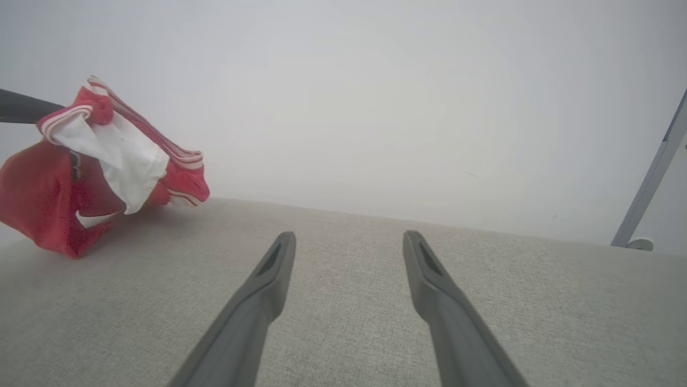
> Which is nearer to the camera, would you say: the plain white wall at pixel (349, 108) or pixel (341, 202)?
the plain white wall at pixel (349, 108)
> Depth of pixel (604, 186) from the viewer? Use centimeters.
roughly 43 cm
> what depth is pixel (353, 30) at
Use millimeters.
roughly 436 mm
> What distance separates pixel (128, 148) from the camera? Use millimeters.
roughly 264 mm
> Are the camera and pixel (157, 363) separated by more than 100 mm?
yes
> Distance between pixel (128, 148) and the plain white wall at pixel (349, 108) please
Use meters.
roughly 0.34 m
